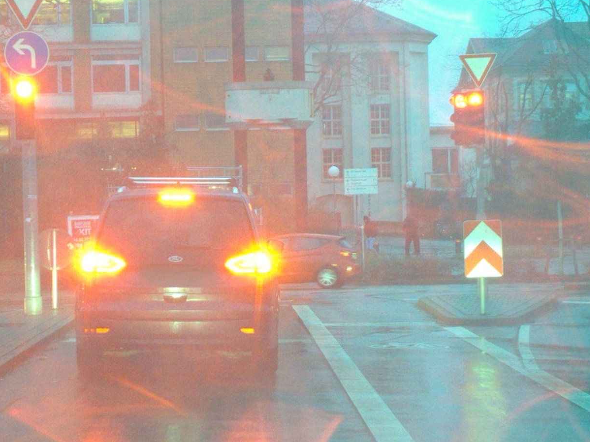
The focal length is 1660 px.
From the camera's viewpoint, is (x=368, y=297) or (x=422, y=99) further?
(x=422, y=99)

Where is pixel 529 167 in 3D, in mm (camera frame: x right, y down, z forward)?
(3115, -701, 22135)

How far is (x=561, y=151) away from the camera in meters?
22.1

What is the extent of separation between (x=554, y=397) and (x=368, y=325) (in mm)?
2634

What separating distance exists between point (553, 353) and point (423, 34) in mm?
5760

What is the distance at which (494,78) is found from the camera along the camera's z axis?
25265mm

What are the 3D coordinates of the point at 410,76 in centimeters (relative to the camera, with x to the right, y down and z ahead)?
(154, -191, 2223)

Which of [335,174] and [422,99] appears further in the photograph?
[422,99]

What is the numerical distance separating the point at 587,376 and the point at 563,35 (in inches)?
176

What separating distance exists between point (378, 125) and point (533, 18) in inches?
163

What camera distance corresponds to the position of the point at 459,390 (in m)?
22.1

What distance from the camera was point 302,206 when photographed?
883 inches

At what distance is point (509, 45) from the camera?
82.8 feet

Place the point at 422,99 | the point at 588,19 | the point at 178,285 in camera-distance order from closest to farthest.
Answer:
the point at 178,285 → the point at 588,19 → the point at 422,99

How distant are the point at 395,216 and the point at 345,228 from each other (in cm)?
69

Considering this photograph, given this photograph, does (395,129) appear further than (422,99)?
No

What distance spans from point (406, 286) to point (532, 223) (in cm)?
186

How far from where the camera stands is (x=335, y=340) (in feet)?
73.2

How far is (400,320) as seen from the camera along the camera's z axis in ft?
73.1

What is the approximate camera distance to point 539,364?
2206 cm

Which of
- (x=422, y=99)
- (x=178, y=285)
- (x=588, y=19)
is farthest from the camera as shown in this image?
(x=422, y=99)

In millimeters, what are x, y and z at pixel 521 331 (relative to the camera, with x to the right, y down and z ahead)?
(3008, 1463, 22146)

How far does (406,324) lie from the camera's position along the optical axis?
877 inches
